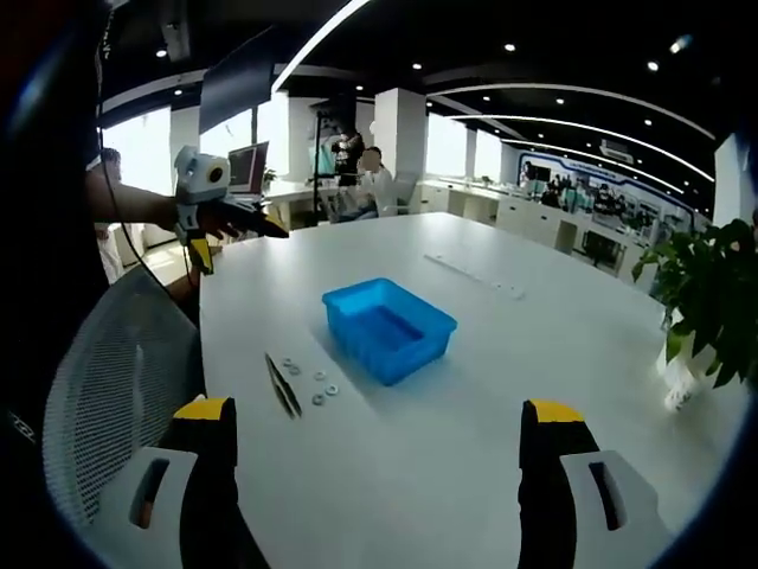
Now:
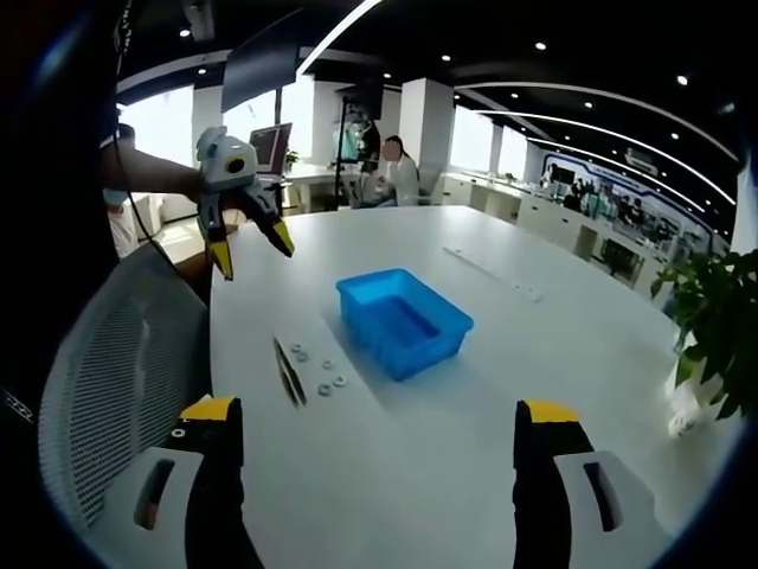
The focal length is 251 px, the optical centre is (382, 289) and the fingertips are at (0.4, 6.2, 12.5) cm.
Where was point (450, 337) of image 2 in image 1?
[435, 339]
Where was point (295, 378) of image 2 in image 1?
[289, 390]
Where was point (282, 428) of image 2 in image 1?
[278, 439]
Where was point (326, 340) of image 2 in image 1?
[316, 353]
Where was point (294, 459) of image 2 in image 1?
[293, 467]
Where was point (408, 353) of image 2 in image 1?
[395, 358]
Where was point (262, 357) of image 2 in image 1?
[255, 372]
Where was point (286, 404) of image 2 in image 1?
[281, 416]
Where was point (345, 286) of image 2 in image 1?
[330, 298]
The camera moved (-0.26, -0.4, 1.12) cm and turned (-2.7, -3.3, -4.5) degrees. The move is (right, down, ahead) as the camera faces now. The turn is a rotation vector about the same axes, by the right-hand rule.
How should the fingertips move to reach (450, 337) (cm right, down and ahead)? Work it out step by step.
Match in image 1: (435, 339)
Lens distortion: small
Corrected for the turn = (435, 339) rotated by (2.7, 3.3, 4.5) degrees = (446, 332)
Parallax in y = 332 − 337 = -5 px, too small to triangulate
Estimated depth ≈ 28.3 cm
Right of the camera ≈ 8.0 cm
Down from the camera ≈ 5.6 cm
From the fingertips = (right, down, depth) − fingertips = (8.0, 5.6, 28.3) − (0.4, 6.2, 12.5) = (7.6, -0.6, 15.8) cm
Would the fingertips close on that exact spot? no
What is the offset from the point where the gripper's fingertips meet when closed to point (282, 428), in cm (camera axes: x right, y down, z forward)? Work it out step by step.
Match in image 1: (278, 439)
Lens distortion: too large to triangulate
Estimated depth ≈ 20.8 cm
Right of the camera ≈ -10.0 cm
Down from the camera ≈ 13.8 cm
From the fingertips = (right, down, depth) − fingertips = (-10.0, 13.8, 20.8) − (0.4, 6.2, 12.5) = (-10.4, 7.6, 8.3) cm
Would the fingertips close on that exact spot? no
